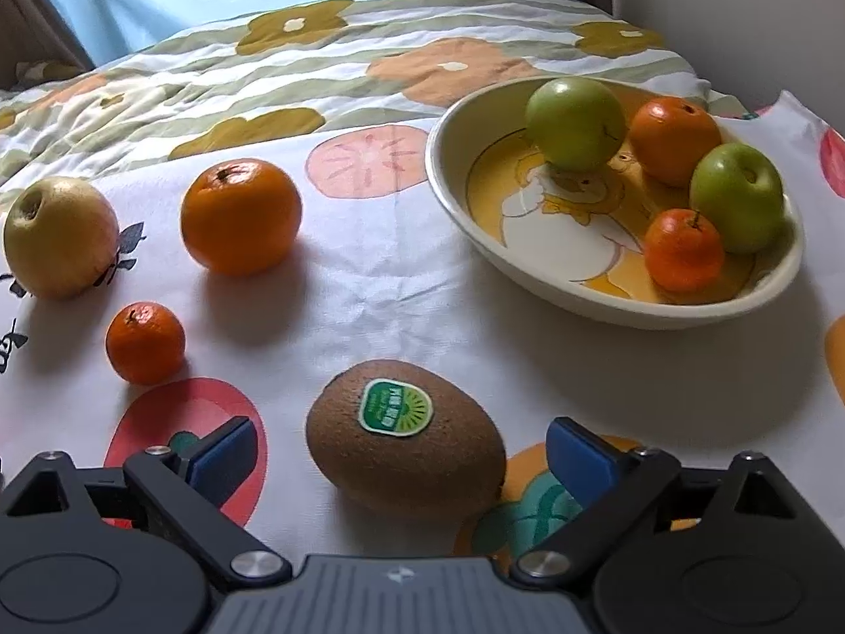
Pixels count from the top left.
Give your best guess for how wide the brown kiwi is. (Unit: cm) Roughly is fine. 6cm
Please determine how far apart the brown kiwi at 448,470 and the flowered quilt at 346,61 are. (Unit: cm) Roughly is fine. 84cm
Find which of the brown kiwi and the yellow apple at 62,227 lies farther from the camera. the yellow apple
